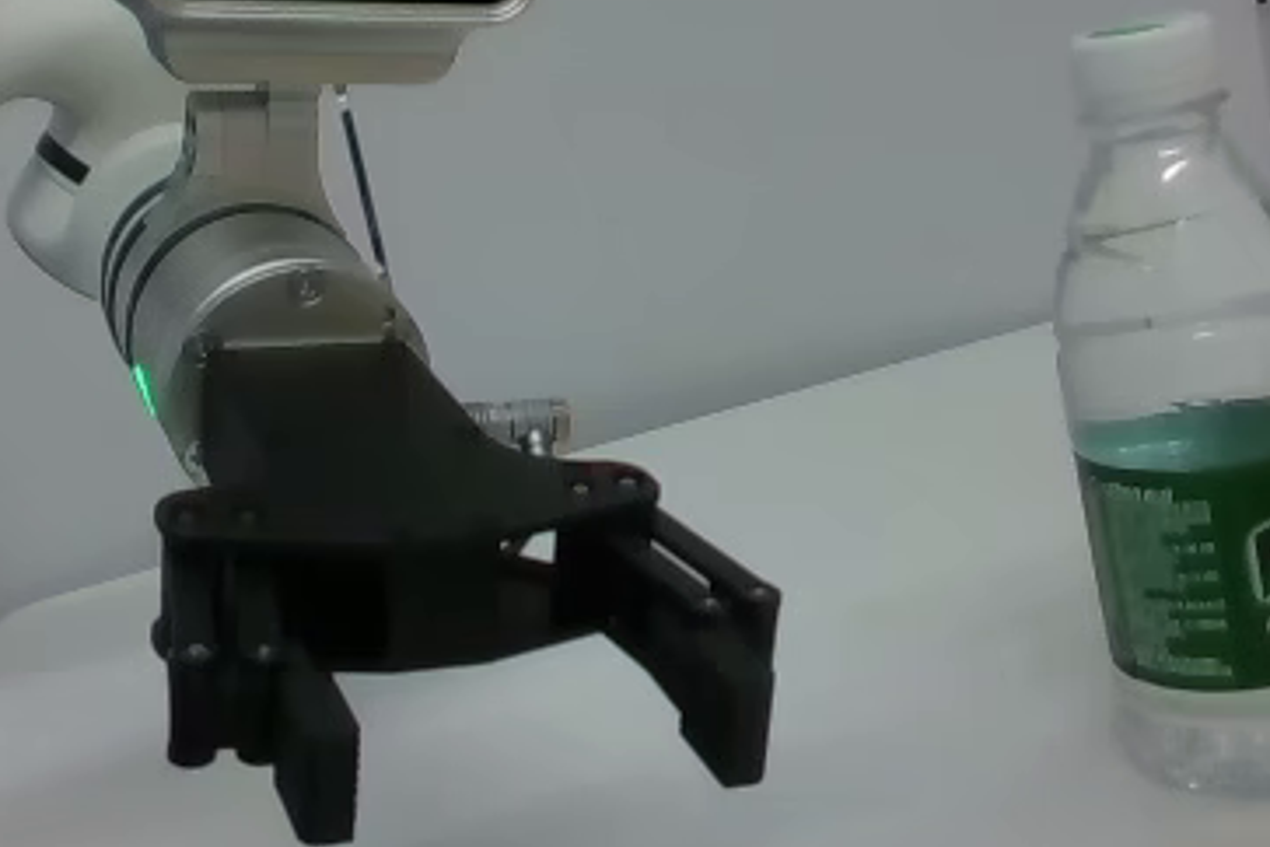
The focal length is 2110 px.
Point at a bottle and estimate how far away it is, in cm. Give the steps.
Position in the image: (1222, 456)
Edge pixels: (1142, 26), (1262, 794)
Apparent size = √((1262 - 1142)² + (794 - 26)²) = 777 px
True size ≈ 17.6 cm
Distance from the camera = focal length · true size / apparent size = 2110 · 17.6 / 777 = 47.8 cm
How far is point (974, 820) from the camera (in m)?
0.509
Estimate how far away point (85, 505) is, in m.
0.880
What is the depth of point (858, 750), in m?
0.559
